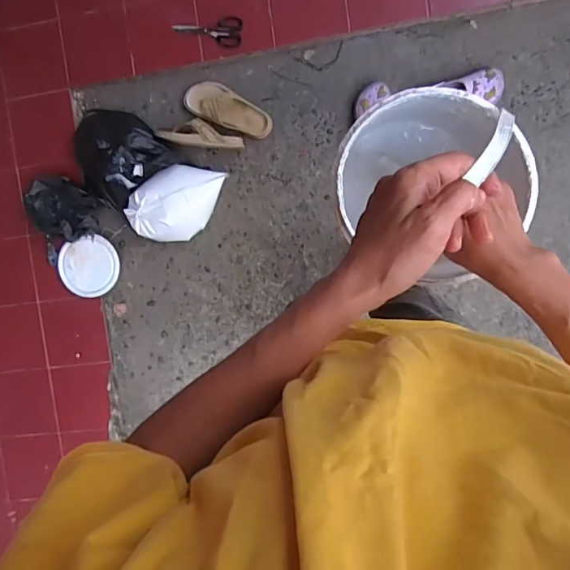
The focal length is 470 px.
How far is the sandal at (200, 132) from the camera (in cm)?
130.2
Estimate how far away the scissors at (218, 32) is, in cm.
129.8
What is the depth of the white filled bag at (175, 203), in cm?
133.0
